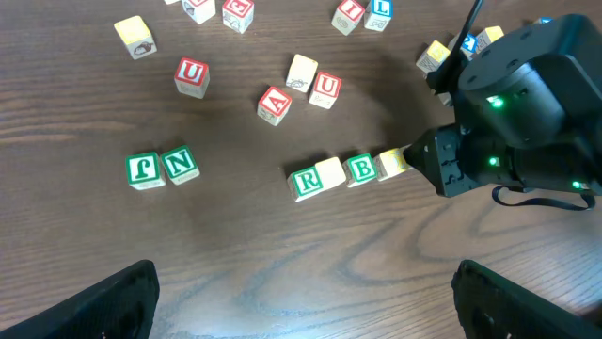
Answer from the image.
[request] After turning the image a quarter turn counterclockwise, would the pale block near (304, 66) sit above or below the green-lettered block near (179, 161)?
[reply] above
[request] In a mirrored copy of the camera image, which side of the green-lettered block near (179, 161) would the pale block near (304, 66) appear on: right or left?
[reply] left
